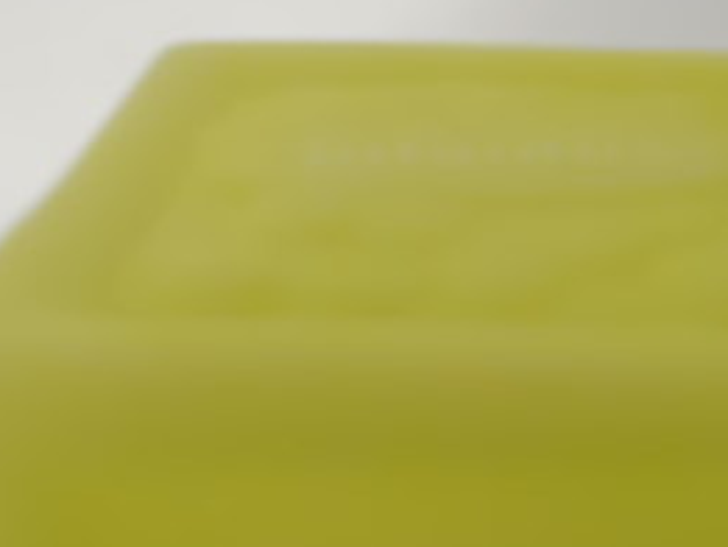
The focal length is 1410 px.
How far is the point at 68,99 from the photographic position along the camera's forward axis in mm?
300

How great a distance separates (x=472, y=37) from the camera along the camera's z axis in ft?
0.939

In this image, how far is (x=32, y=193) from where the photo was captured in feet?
1.014

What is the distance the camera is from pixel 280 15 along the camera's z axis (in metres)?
0.288
